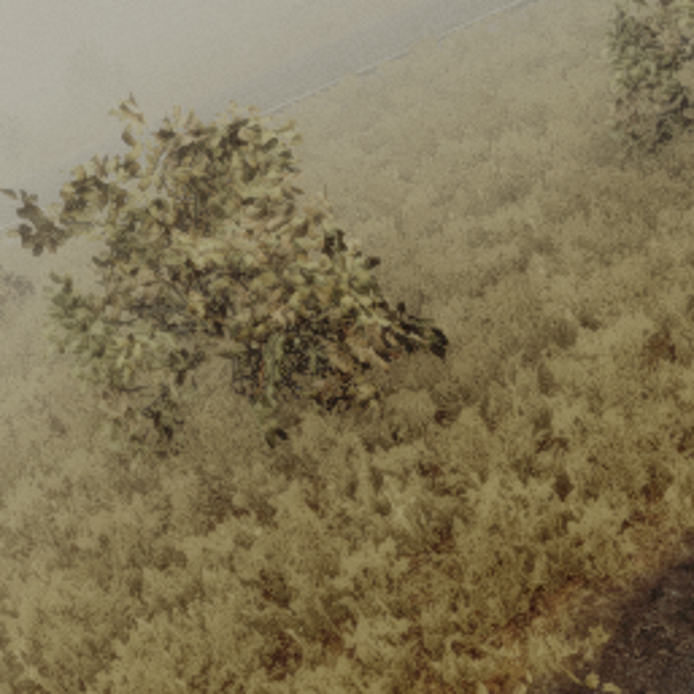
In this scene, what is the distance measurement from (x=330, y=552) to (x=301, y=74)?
19120 millimetres

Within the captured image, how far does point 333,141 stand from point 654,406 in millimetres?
10271

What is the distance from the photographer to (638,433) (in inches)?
222

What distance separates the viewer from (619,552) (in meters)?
5.33

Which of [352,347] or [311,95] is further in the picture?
[311,95]

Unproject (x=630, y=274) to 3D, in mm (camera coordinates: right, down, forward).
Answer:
(2027, -553, 6835)

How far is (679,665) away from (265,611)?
7.38 ft

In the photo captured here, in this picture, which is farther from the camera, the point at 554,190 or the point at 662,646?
the point at 554,190

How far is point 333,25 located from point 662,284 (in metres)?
24.4

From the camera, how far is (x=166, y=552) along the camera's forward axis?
6.46m

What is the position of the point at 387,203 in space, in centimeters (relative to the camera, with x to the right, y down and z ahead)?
(47, -195, 1190)

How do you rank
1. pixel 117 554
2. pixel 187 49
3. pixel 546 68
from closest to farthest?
1. pixel 117 554
2. pixel 546 68
3. pixel 187 49

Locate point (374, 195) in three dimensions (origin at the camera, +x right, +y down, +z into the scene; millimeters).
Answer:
(263, -1901, 10945)

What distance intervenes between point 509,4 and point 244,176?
16406 millimetres

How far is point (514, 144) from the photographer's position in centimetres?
1117

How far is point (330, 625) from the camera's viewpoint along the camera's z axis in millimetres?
5400

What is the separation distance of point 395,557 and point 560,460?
1210mm

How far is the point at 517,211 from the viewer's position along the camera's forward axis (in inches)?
354

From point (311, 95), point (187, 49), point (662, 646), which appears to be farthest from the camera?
point (187, 49)

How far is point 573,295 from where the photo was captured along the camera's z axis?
731cm

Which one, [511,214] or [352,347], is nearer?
[352,347]

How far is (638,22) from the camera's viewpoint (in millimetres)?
8926
